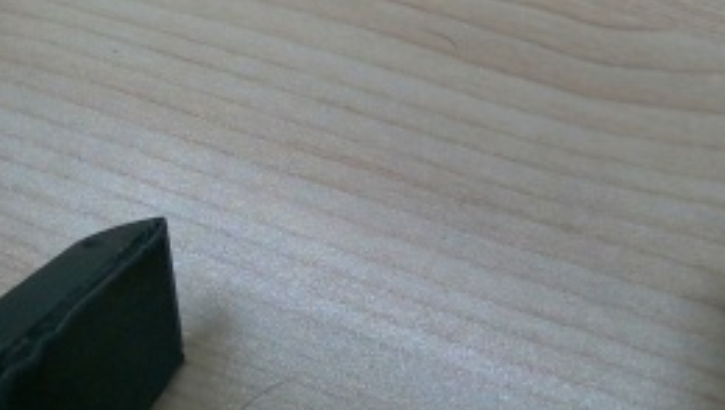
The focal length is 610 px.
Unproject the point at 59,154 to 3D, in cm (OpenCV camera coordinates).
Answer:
(-5.6, -0.9, 11.8)

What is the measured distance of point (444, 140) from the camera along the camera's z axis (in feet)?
0.366

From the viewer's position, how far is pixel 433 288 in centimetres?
10.0

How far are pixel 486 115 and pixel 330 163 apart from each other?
0.031 meters

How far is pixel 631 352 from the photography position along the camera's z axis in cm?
9.2

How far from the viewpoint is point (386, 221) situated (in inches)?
4.16

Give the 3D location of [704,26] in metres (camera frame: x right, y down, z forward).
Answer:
(0.070, -0.037, 0.118)

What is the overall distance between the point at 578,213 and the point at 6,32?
121 mm

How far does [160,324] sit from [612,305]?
6.8 centimetres

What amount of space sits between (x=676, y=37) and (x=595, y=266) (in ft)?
0.178

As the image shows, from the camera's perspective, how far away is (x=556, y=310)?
96mm

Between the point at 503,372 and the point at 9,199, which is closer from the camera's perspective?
the point at 503,372

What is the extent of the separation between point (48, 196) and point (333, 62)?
0.190 ft

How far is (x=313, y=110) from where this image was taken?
11.7cm

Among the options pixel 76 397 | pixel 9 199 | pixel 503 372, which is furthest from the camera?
pixel 9 199

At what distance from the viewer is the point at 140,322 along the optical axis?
77 mm

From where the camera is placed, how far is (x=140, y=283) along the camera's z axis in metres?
0.077

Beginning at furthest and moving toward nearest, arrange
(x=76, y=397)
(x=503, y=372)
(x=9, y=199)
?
(x=9, y=199) → (x=503, y=372) → (x=76, y=397)

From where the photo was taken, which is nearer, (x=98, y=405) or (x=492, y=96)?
(x=98, y=405)

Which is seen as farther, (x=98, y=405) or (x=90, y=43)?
(x=90, y=43)

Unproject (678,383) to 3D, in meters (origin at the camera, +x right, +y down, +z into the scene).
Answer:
(0.049, 0.028, 0.089)

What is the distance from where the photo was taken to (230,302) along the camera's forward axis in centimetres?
10.2
